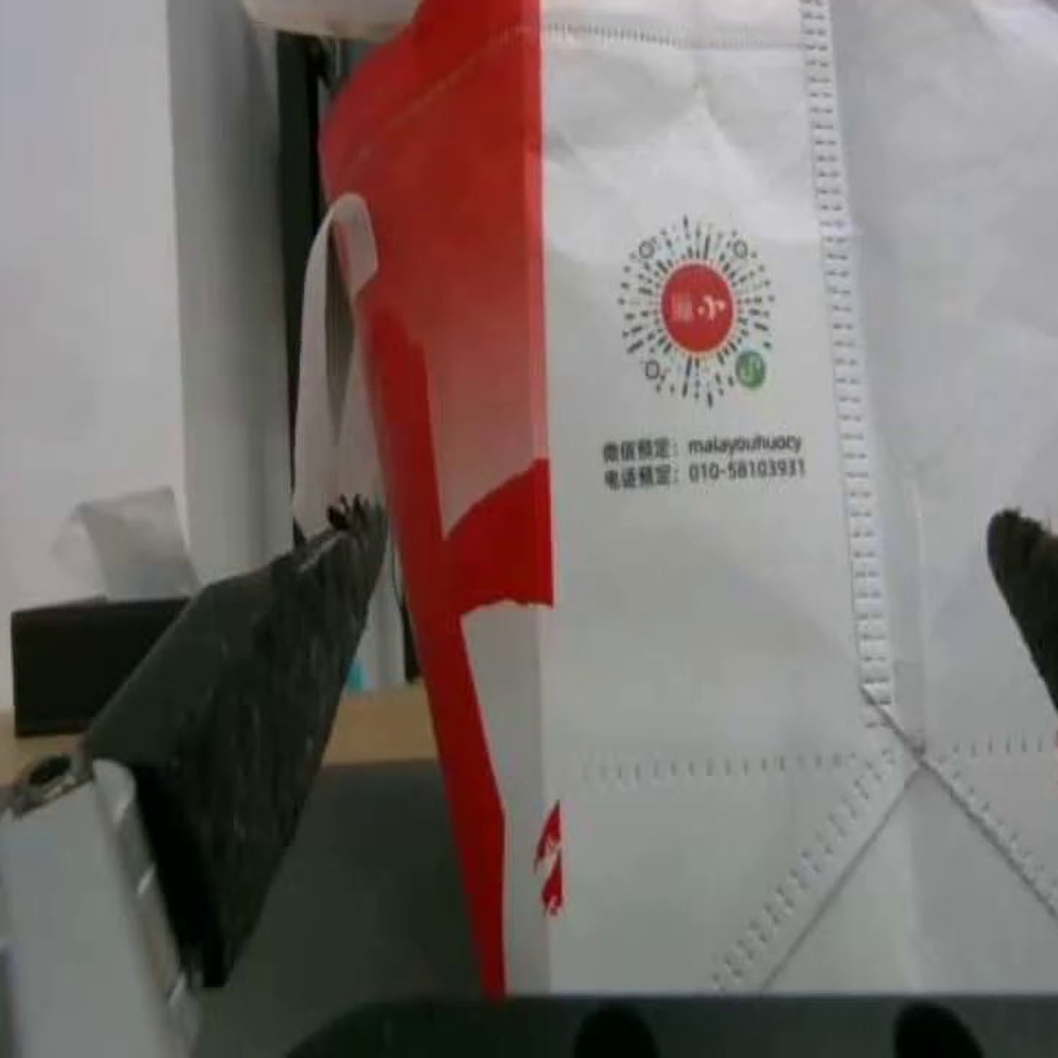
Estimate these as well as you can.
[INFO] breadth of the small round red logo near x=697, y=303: 2.1cm
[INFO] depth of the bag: 21.2cm
